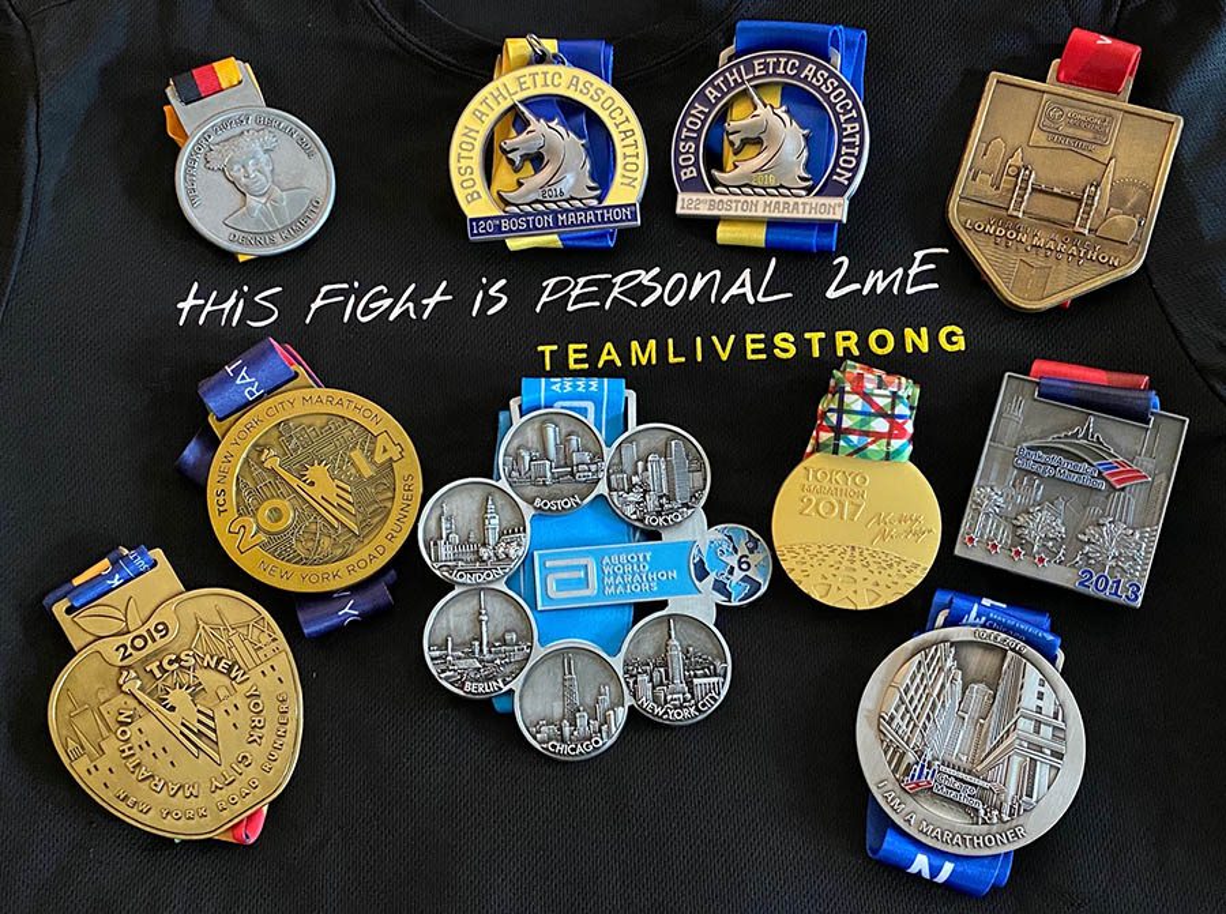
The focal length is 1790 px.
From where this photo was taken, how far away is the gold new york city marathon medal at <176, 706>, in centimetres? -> Its depth is about 61.2 cm.
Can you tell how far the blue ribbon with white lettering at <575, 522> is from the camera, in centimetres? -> It's 62.5 cm away.
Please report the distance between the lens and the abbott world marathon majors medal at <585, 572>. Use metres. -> 0.620 m, roughly.
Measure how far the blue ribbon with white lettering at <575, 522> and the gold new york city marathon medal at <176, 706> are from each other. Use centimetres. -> About 15.0 cm.
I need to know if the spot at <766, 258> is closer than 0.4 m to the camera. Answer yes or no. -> no
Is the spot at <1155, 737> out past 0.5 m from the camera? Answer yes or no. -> yes
